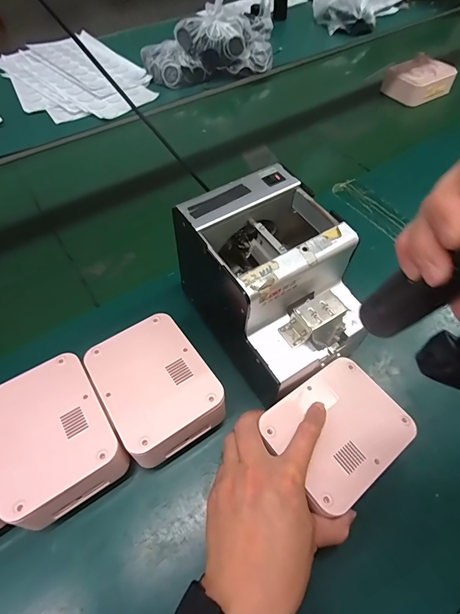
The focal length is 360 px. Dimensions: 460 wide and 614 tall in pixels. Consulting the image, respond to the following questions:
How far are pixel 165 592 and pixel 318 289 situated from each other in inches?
11.88

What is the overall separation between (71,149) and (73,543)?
0.58m

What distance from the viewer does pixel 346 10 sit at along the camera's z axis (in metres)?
0.92

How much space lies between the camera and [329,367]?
14.28 inches

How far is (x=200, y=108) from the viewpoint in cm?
84.3

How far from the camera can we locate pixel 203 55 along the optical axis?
0.78 metres

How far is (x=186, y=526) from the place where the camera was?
0.33 m

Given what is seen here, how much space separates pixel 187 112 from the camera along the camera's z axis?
0.84 m

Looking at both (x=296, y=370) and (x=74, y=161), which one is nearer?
(x=296, y=370)

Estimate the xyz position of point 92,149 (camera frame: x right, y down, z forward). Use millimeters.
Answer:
(-236, -269, 622)

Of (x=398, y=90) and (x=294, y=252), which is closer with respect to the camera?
(x=294, y=252)

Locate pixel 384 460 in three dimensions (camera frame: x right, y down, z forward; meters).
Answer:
(0.134, 0.132, 0.313)

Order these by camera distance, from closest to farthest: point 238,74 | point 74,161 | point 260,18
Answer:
point 74,161 < point 238,74 < point 260,18

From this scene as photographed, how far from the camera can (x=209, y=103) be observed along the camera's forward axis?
84.4 cm

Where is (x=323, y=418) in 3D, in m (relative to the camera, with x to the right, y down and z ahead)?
(0.081, 0.097, 0.315)

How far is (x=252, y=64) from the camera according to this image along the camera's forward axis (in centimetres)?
80.1

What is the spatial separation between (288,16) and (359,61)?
0.24 m

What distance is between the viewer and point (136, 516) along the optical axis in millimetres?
335

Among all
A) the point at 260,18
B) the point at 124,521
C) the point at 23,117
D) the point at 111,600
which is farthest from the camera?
the point at 260,18

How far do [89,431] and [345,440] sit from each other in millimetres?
224

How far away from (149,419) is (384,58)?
1242 millimetres

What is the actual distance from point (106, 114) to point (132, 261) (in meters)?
0.40

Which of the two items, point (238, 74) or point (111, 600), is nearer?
point (111, 600)
